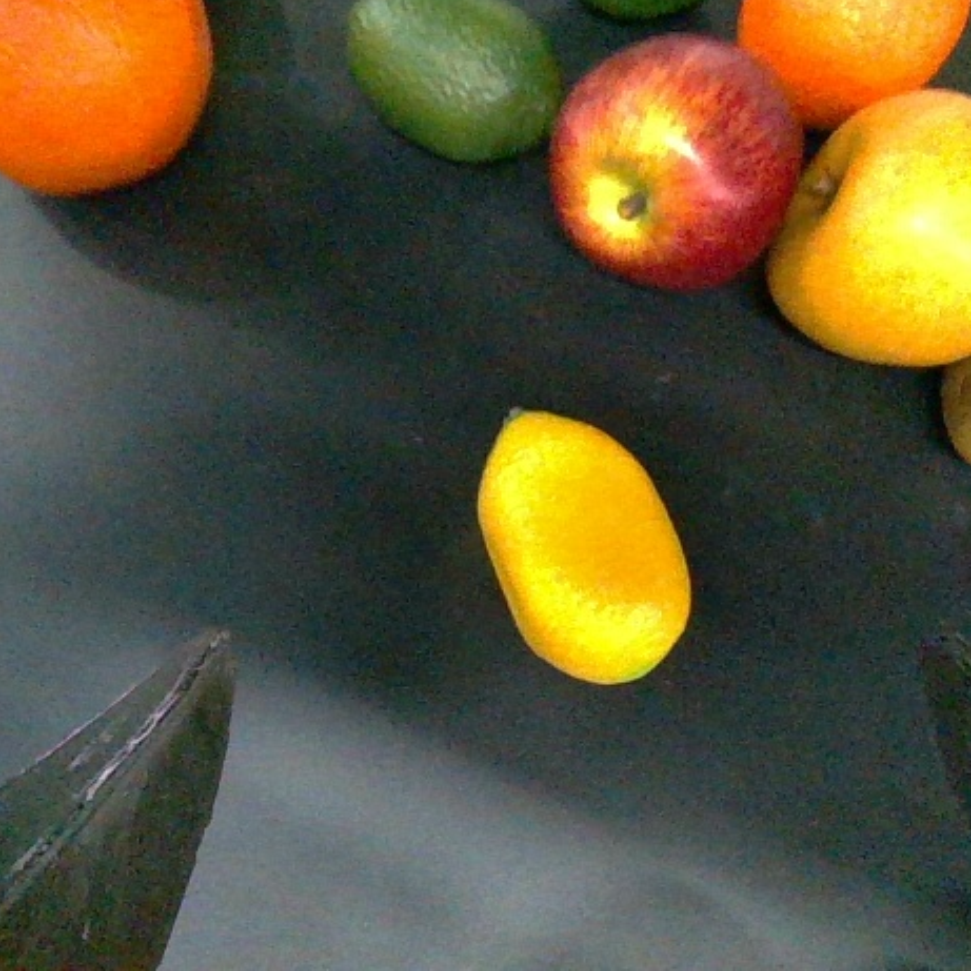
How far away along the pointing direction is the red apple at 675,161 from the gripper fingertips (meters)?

0.178 m

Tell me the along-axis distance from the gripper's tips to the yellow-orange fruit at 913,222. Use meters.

0.158 m

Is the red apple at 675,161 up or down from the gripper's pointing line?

up

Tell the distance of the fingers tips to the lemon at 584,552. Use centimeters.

11.5 cm

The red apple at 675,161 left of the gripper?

no

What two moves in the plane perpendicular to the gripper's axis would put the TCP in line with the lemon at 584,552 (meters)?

right by 0.013 m, down by 0.055 m

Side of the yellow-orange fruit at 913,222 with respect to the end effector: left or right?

right

